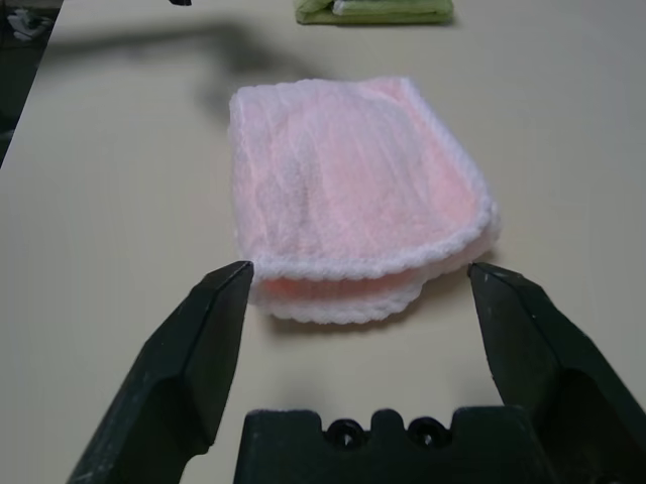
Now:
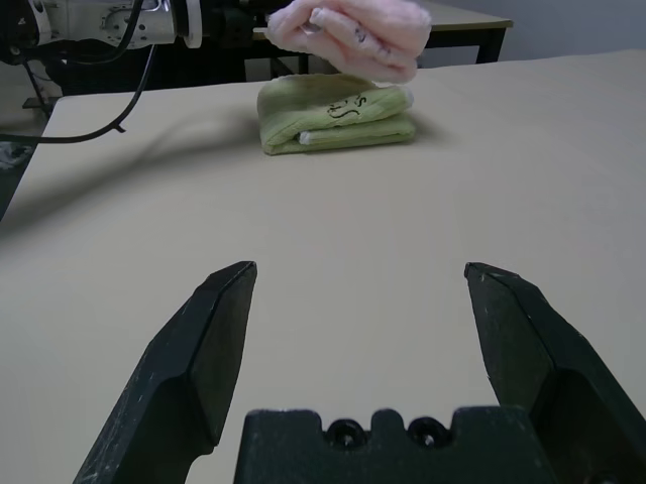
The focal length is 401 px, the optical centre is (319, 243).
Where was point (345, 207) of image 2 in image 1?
[373, 78]
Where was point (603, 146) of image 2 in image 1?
out of view
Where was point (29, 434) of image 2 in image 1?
[88, 225]
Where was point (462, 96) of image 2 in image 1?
out of view
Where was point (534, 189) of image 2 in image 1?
[567, 79]
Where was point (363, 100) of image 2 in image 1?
out of view
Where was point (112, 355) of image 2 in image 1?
[152, 177]
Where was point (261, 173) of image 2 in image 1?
[292, 40]
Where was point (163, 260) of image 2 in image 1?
[195, 107]
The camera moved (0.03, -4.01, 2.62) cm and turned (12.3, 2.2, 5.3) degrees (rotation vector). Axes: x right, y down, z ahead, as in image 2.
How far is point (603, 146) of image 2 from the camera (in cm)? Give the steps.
Same point in image 1: out of view, so can't triangulate
Estimated depth ≈ 49.3 cm
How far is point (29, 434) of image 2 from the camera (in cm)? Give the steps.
Same point in image 1: (88, 225)
Lens distortion: small
With the camera's turn undone = (88, 225) rotated by (-12.3, -2.2, -5.3) degrees = (66, 336)
Parallax in y = 336 − 434 = -98 px
Pixels from centre = 336 − 243 = 93 px
Depth = (focal length × move down − pixels from centre × move ahead) / parallax = (401 × (-4.01) − 93 × 2.62) / (-98) = (-1608.01 − 243.66) / (-98) = -1851.67 / (-98) = 18.9 cm
